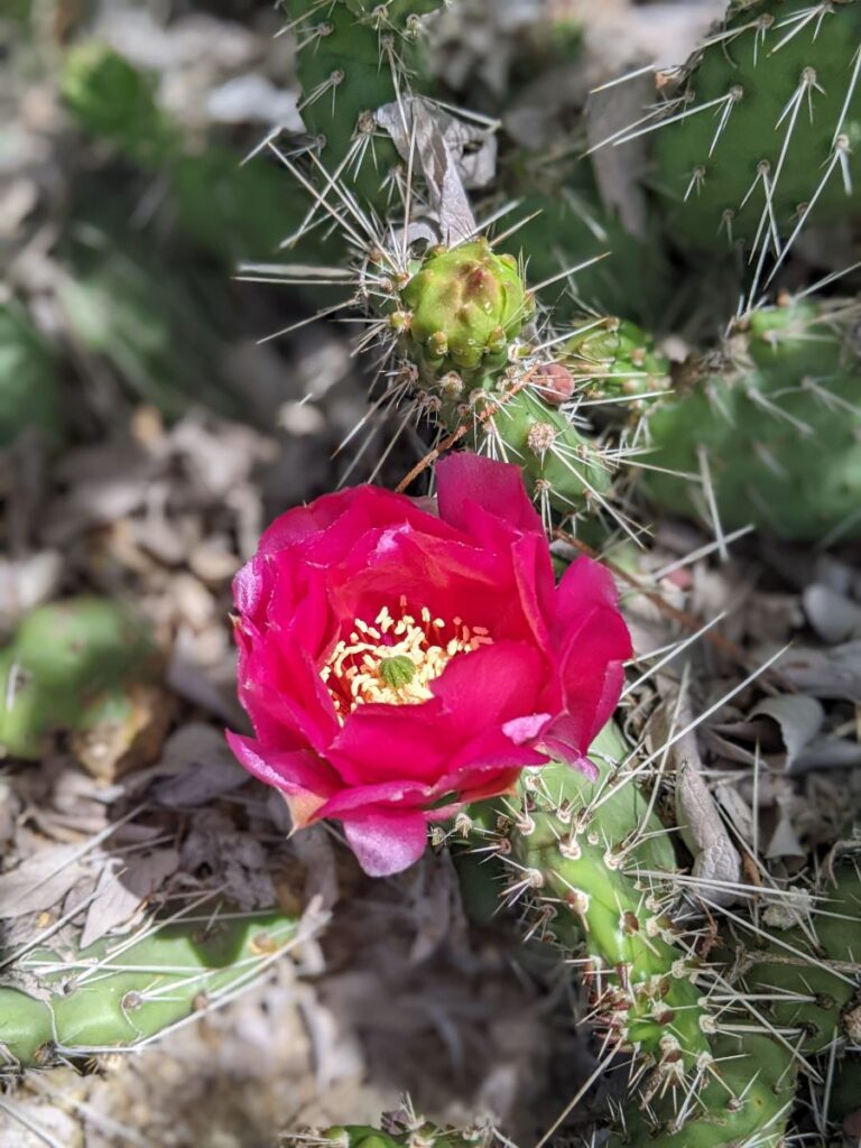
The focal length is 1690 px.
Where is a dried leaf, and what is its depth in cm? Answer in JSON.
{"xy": [443, 158], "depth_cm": 32.7}
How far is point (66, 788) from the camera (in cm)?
35.9
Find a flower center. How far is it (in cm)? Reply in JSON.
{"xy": [396, 658], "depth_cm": 29.4}
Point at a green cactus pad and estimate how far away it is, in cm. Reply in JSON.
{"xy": [609, 905], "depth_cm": 28.8}
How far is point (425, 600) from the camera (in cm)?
30.3
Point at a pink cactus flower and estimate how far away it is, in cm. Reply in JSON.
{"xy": [417, 657], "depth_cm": 29.9}
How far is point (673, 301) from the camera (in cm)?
37.6
